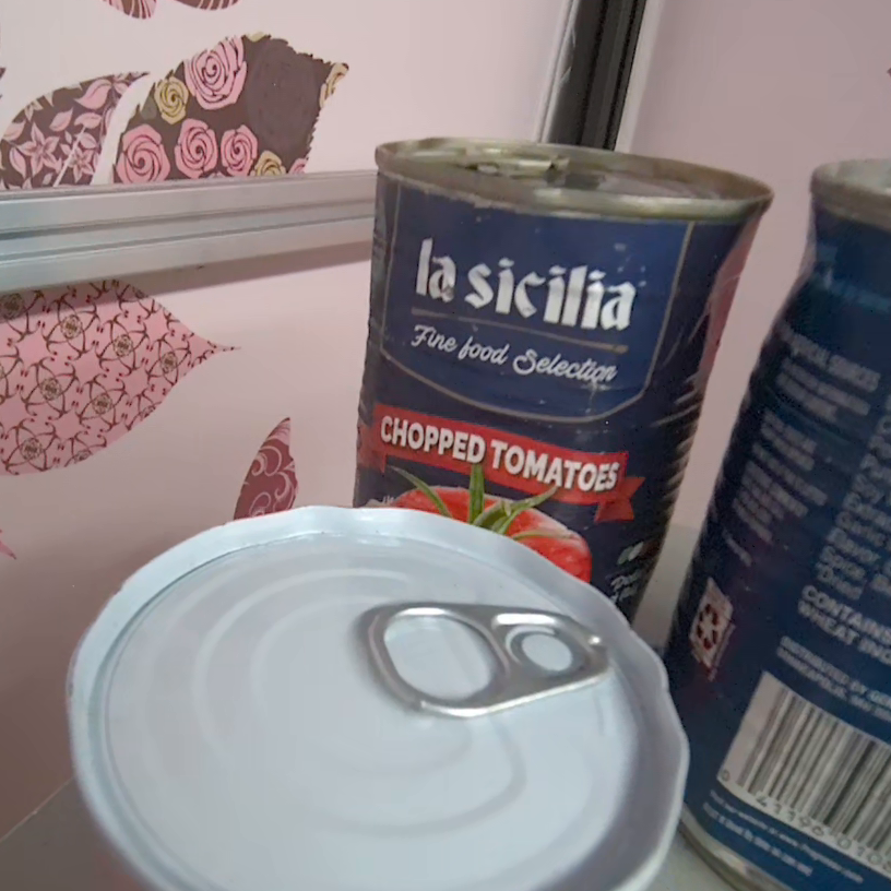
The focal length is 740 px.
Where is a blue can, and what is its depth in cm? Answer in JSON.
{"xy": [560, 261], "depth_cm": 11.8}
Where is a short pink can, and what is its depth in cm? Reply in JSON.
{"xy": [378, 738], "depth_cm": 7.9}
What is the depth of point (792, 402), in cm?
11.4
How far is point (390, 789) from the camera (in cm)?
7.4
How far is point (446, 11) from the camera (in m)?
0.401
